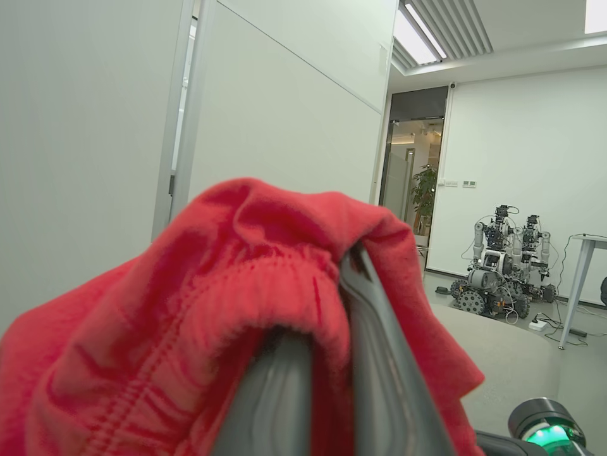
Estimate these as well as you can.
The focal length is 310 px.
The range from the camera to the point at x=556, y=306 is 2.87 metres.
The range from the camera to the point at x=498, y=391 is 0.64 metres.
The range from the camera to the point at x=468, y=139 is 4.12 metres.
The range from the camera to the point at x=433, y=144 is 4.37 metres.
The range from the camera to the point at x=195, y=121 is 0.85 metres.
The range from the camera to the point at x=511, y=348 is 0.90 metres.
